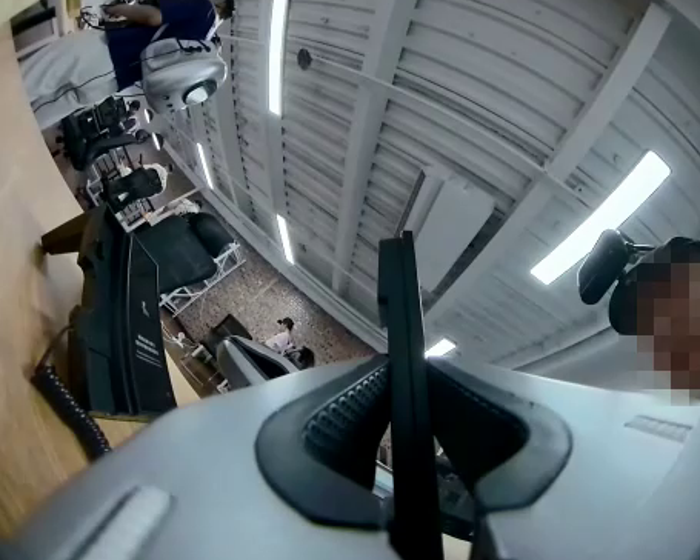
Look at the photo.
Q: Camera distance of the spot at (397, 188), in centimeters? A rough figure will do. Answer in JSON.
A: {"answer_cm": 240}
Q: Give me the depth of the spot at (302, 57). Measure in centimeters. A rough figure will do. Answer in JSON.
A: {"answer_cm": 147}
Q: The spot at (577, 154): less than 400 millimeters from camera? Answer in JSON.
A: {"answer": false}
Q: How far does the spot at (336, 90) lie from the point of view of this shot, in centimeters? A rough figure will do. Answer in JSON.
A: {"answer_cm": 202}
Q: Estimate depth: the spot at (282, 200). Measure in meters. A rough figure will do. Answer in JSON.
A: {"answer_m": 3.91}
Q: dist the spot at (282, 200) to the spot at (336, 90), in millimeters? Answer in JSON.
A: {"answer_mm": 2224}
